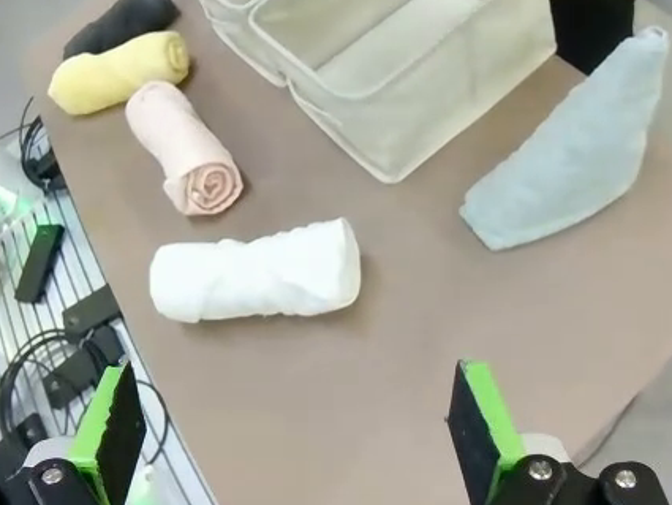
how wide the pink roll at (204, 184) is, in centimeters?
Approximately 7.1 centimeters.
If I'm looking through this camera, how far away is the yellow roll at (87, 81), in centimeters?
Close to 82.5 centimeters.
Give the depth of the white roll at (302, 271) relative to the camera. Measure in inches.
Its depth is about 20.3 inches.
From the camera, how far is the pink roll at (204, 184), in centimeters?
Estimated at 65.4 centimeters.
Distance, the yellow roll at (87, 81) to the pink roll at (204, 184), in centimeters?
Looks like 32.0 centimeters.
